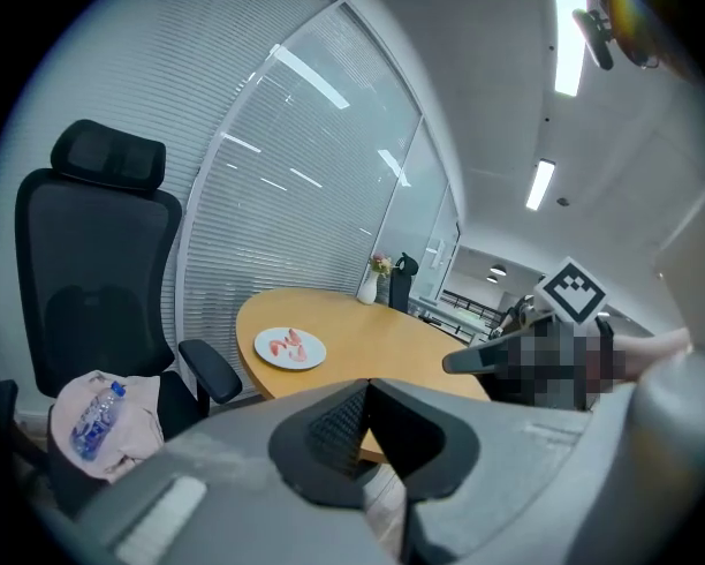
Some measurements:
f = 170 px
Am I right that point 205,246 is closer to the camera than point 349,168, or not?
Answer: Yes
what's the real distance point 292,293 to the plate at 293,358
Measure in meters. Leave out the unit.
Answer: 0.461
is point 380,336 closer than 1 m to the camera
Answer: Yes
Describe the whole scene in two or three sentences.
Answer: A wooden table with rounded edges stands beside a glass partition with blinds, holding a white plate with reddish pieces on it and a white vase of flowers. To the left is a black mesh office chair with a pale cloth and a plastic bottle on its seat. Part of a gripper fills the foreground, and another device with a black-and-white marker is on the right.
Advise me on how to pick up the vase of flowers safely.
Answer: Grip the vase gently around its body and keep it upright so that it doesn't tip or spill.
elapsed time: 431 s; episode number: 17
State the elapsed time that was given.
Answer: 431 s
Does point 357,242 lie farther from the camera than the plate at 293,358?
Answer: Yes
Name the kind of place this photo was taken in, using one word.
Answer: Office
